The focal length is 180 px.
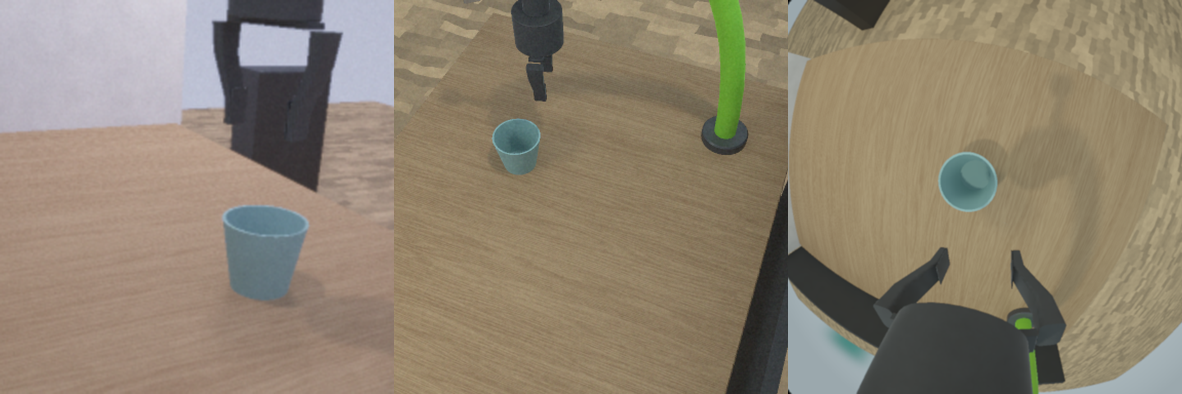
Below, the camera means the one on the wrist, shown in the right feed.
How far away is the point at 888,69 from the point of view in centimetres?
29.4

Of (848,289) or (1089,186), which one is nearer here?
(1089,186)

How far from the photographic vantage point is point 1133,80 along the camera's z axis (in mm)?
794

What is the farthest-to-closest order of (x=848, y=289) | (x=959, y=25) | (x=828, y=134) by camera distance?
1. (x=959, y=25)
2. (x=848, y=289)
3. (x=828, y=134)

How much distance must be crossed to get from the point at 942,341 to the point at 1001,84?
0.348 meters

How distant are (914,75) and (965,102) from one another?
134mm

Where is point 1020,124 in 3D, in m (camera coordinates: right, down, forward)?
(0.060, -0.128, 0.301)

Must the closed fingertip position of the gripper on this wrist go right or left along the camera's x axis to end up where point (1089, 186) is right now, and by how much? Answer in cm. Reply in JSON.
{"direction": "right", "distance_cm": 20.8}

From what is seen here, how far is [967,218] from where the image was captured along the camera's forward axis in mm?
359

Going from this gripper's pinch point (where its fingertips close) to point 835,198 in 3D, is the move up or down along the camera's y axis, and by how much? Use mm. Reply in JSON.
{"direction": "up", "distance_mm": 56}

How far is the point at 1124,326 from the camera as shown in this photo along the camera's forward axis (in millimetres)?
1414

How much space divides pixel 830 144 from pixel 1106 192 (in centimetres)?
68.6

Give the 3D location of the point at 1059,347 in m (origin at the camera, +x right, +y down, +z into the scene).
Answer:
(0.848, 1.888, 1.570)

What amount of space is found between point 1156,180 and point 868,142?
1.702m

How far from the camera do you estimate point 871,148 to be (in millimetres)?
345

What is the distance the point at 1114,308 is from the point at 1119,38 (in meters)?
2.536

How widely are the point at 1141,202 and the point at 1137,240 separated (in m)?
1.257

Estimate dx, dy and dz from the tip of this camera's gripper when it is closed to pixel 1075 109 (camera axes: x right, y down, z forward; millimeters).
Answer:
(169, -223, 107)

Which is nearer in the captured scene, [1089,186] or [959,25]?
[1089,186]

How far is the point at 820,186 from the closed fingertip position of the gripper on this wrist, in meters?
0.554

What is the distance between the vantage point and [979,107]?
0.986 feet

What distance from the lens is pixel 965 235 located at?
370 mm

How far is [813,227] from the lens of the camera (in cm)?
45.0

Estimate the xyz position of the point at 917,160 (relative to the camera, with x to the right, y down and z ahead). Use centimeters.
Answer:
(-13.3, -7.1, 33.9)

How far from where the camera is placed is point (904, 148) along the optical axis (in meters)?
0.336

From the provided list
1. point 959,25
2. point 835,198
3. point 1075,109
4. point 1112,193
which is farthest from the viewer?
point 959,25

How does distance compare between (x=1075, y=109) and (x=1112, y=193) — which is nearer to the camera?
(x=1075, y=109)
